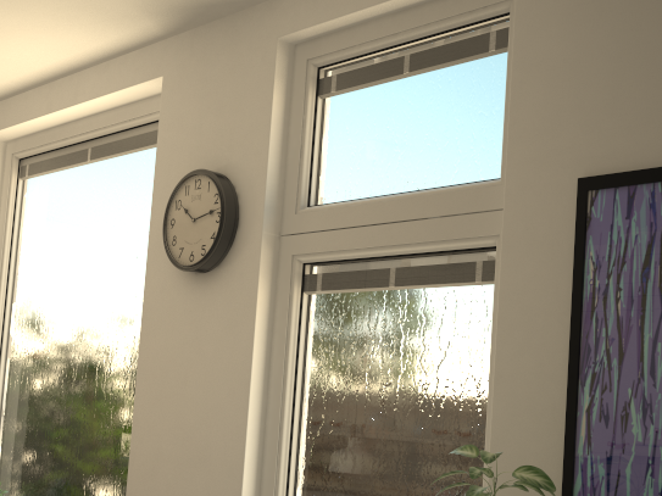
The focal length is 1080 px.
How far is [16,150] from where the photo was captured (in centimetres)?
535

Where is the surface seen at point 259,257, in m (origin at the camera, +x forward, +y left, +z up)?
(3.64, 0.24, -0.03)

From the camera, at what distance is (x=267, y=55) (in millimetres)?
3790

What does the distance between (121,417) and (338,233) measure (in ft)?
4.76

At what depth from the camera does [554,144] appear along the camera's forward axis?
2877mm

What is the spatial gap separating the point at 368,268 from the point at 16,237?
2.50 meters

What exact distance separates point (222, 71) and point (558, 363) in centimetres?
181

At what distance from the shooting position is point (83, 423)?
4581mm

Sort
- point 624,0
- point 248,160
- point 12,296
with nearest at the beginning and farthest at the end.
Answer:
point 624,0 < point 248,160 < point 12,296

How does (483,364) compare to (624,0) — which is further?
(483,364)

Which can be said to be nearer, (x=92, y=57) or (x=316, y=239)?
(x=316, y=239)

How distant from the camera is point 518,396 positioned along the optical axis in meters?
2.82

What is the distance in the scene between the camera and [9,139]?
5.37m

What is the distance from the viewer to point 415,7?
343 cm

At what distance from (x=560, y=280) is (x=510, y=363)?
0.83 ft

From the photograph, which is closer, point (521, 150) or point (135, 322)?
point (521, 150)

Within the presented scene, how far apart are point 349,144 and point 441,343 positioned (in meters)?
0.79

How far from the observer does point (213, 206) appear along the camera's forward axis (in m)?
3.76

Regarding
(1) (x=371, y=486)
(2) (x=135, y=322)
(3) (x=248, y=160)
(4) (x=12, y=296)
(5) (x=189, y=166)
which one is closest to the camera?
(1) (x=371, y=486)

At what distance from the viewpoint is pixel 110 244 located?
4.65 metres

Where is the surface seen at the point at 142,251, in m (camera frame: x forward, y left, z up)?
(4.47, 0.79, -0.01)

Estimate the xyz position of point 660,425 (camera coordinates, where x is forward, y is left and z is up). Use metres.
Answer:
(2.51, -0.74, -0.41)

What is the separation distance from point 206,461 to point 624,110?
181 cm
